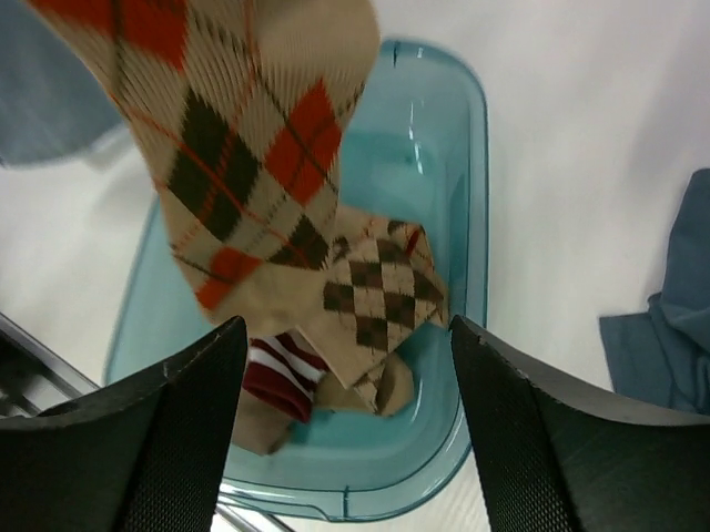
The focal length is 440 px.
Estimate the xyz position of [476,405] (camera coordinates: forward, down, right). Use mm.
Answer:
(121, 39, 35)

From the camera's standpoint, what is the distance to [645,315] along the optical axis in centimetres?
33.9

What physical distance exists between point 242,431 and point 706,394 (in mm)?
325

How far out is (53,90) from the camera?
0.301 m

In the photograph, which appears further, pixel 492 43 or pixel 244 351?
pixel 492 43

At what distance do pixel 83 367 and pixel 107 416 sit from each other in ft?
1.245

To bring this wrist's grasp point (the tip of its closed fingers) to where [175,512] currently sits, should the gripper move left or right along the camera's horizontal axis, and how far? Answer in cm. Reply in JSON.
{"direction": "left", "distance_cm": 3.5}

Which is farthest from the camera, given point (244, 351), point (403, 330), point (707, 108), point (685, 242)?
point (707, 108)

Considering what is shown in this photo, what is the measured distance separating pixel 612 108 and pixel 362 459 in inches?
15.71

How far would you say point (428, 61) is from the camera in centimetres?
36.3

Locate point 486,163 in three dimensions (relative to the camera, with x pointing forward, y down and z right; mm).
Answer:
(318, -76, 98)

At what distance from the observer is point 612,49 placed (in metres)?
0.442

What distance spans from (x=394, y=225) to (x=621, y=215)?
0.668ft

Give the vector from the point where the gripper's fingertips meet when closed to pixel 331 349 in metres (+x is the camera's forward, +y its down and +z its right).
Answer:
(0.156, 0.038, -0.013)

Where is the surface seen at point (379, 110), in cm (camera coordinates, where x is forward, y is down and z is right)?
(41.8, -15.1, 2.6)

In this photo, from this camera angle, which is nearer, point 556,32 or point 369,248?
point 369,248

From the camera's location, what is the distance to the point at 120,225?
43.7 cm

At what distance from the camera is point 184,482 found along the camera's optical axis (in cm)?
9.4

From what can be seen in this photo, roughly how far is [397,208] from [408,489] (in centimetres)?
24.2

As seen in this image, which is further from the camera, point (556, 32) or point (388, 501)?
point (556, 32)

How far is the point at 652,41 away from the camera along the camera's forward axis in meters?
0.440

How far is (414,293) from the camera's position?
31.6cm

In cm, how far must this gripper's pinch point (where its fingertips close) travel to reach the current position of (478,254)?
17.2

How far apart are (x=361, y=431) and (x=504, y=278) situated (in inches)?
6.85

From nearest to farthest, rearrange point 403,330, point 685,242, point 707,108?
point 403,330
point 685,242
point 707,108

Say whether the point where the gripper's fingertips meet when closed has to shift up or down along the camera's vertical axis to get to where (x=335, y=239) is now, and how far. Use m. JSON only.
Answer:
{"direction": "up", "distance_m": 0.044}

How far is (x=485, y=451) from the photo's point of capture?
114 mm
